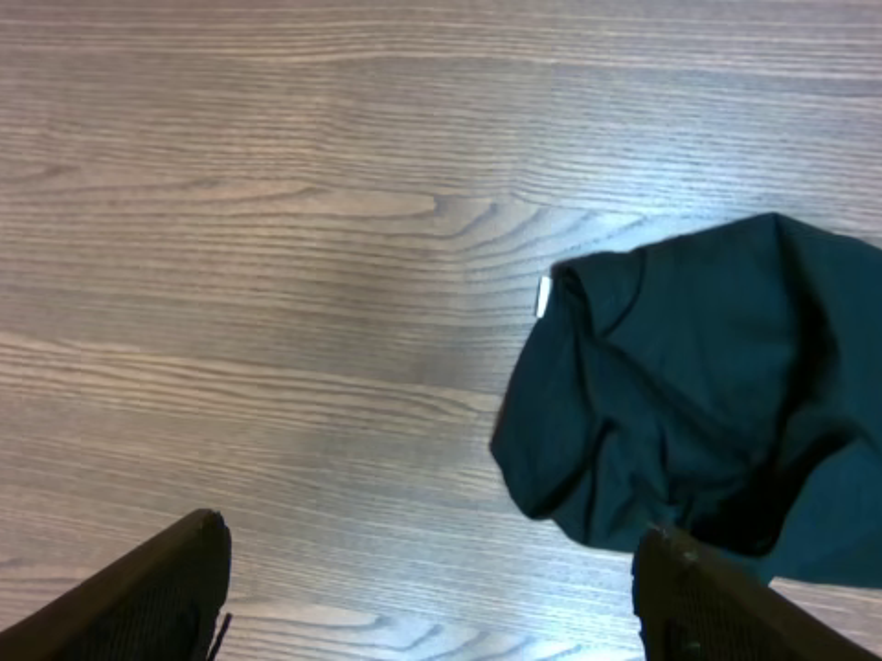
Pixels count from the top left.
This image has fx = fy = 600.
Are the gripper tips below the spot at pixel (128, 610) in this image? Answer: No.
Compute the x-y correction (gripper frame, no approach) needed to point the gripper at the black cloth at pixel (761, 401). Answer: You'd move 7.6 inches right and 4.7 inches down.
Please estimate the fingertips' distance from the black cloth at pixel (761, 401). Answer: I'd put it at 12.7 inches.
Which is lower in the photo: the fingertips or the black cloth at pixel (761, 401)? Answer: In the photo, the fingertips appear lower than the black cloth at pixel (761, 401).
